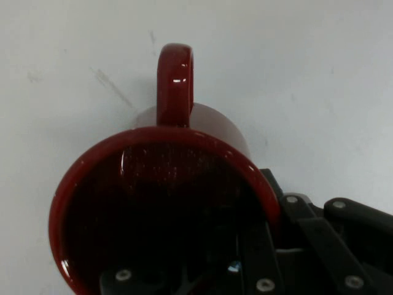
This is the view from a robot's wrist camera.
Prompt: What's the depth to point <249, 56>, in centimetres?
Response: About 25.5 cm

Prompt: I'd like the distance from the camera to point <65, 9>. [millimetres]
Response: About 283 mm

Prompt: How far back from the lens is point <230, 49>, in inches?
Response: About 10.1 in

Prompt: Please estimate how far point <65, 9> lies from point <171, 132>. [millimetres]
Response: About 200 mm

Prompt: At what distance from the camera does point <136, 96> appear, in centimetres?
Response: About 26.9 cm

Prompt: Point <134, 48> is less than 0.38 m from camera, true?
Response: Yes

